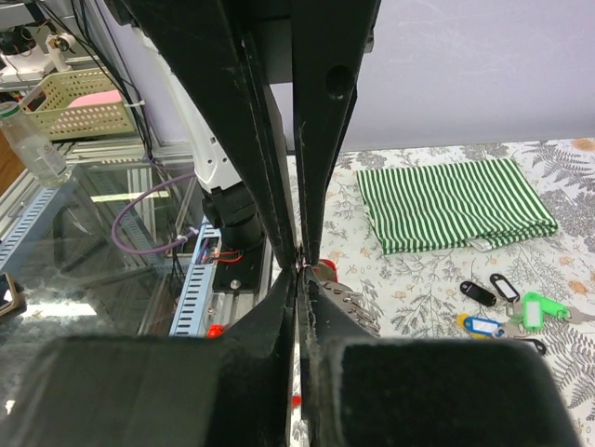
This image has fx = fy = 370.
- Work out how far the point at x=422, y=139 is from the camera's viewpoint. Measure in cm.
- approx. 79 cm
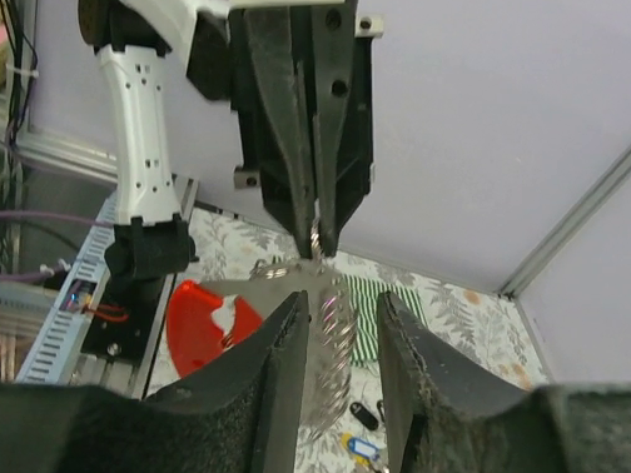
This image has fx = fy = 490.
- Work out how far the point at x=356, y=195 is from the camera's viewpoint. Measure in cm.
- approx. 27 cm
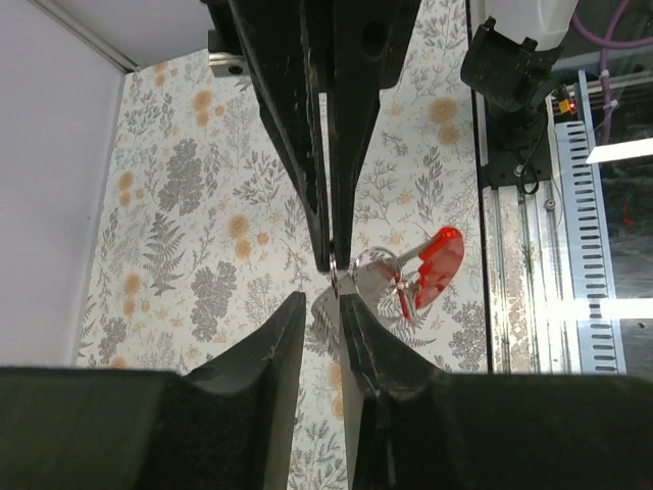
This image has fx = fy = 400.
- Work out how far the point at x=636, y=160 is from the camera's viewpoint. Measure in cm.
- approx. 45 cm
